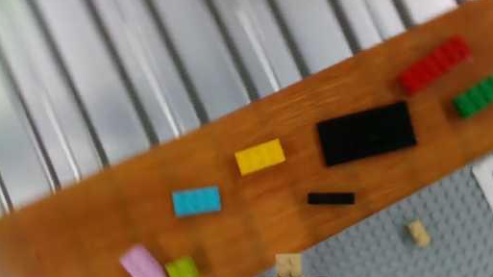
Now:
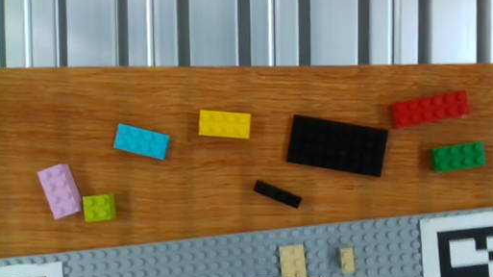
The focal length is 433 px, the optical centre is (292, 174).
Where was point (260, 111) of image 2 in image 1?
[286, 132]
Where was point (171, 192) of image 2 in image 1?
[238, 235]
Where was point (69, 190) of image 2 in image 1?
[152, 266]
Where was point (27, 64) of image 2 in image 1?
[77, 179]
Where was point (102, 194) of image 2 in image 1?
[180, 259]
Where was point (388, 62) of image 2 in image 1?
[378, 40]
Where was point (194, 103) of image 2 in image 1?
[227, 150]
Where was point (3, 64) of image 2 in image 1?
[58, 187]
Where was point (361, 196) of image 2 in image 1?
[407, 169]
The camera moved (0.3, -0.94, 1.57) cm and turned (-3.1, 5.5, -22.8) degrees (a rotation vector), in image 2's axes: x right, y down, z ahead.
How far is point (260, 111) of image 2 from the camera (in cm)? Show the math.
Same point in image 1: (286, 132)
Lens distortion: small
Corrected for the turn = (286, 132) rotated by (3.1, -5.5, 22.8) degrees = (267, 101)
Disparity in y = 101 − 111 = -10 px
Pixels from centre = 101 − 174 = -73 px
Depth = (focal length × move down − pixels from centre × move ahead) / disparity = (433 × (-0.94) − (-73) × 1.57) / (-10) = (-407.02 − (-114.61)) / (-10) = -292.41 / (-10) = 29.2 cm
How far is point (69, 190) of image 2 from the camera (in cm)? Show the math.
Same point in image 1: (152, 266)
Lens distortion: small
Corrected for the turn = (152, 266) rotated by (3.1, -5.5, 22.8) degrees = (85, 174)
Disparity in x = 85 − 69 = 16 px
Pixels from centre = 85 − 292 = -207 px
Depth = (focal length × move right − pixels from centre × move ahead) / disparity = (433 × 0.3 − (-207) × 1.57) / 16 = (129.9 − (-324.99)) / 16 = 454.89 / 16 = 28.4 cm
